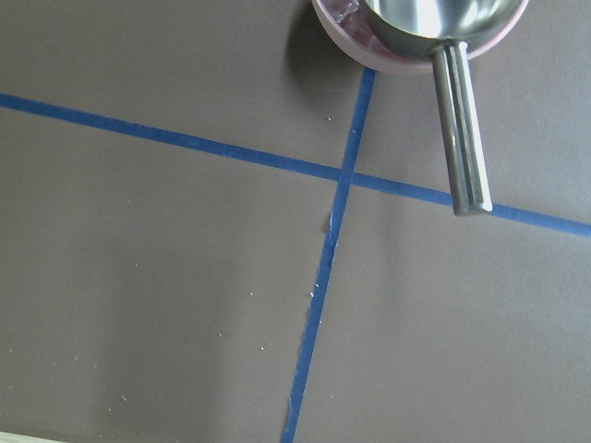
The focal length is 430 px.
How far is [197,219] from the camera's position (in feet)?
1.073

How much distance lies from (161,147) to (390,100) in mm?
181

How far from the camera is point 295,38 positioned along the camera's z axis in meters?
0.331

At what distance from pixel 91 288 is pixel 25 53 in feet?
0.608

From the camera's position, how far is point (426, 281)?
1.097 ft

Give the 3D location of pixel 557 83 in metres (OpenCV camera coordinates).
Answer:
(0.208, -0.109, 0.340)

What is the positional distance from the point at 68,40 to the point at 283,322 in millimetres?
270

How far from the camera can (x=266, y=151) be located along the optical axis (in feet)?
1.080

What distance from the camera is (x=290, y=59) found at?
0.330m

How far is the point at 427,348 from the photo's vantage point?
0.334 metres

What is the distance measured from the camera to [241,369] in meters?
0.328

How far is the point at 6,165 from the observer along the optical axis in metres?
0.321

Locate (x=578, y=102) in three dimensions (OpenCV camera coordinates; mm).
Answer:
(226, -94, 340)

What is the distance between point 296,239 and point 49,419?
0.232m

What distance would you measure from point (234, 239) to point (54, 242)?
0.442ft

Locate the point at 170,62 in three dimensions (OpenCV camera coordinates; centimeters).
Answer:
(-9.7, -12.1, 32.6)

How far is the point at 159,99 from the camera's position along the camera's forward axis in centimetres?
32.6

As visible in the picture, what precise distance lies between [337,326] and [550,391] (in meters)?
0.179
